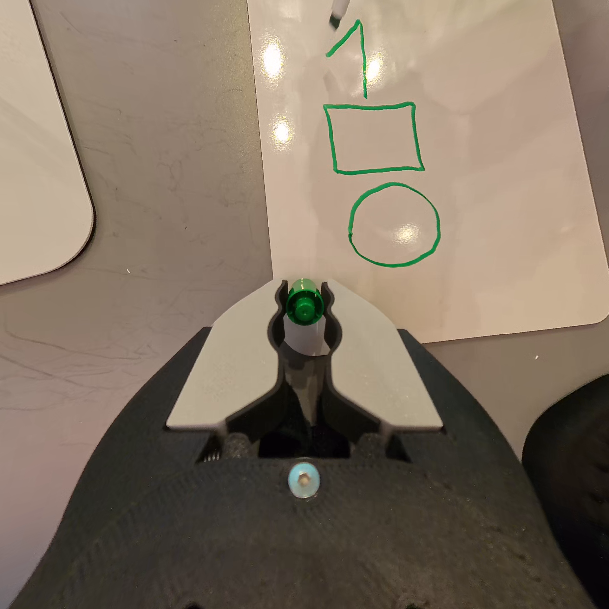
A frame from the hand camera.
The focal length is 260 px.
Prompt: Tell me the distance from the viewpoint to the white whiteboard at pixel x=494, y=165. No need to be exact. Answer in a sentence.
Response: Seen from the camera, the white whiteboard at pixel x=494, y=165 lies at a depth of 0.17 m.

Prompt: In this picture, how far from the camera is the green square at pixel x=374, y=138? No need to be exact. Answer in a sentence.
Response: The green square at pixel x=374, y=138 appears at a camera distance of 0.16 m.

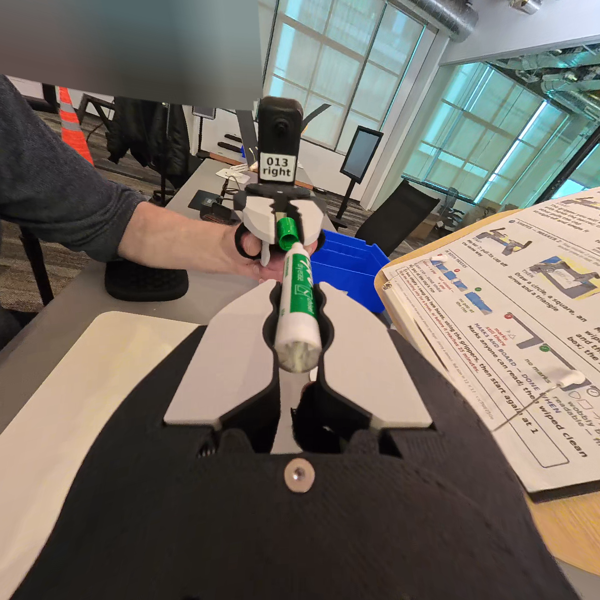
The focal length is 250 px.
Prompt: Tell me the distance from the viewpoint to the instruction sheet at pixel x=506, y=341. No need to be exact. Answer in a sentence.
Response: Seen from the camera, the instruction sheet at pixel x=506, y=341 lies at a depth of 0.24 m.

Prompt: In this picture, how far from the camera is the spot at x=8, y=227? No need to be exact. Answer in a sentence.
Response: The spot at x=8, y=227 appears at a camera distance of 1.47 m.

